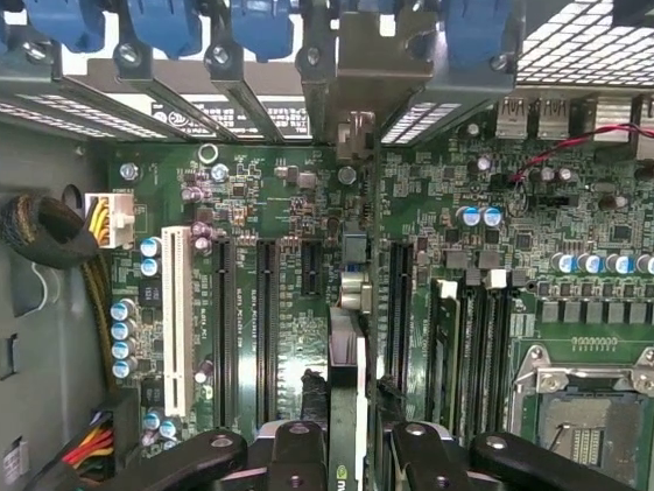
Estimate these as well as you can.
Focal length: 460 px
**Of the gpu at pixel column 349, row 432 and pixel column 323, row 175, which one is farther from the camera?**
pixel column 323, row 175

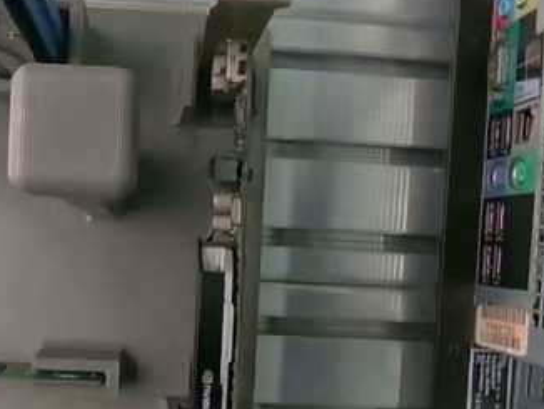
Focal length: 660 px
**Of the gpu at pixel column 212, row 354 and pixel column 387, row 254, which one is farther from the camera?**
pixel column 387, row 254

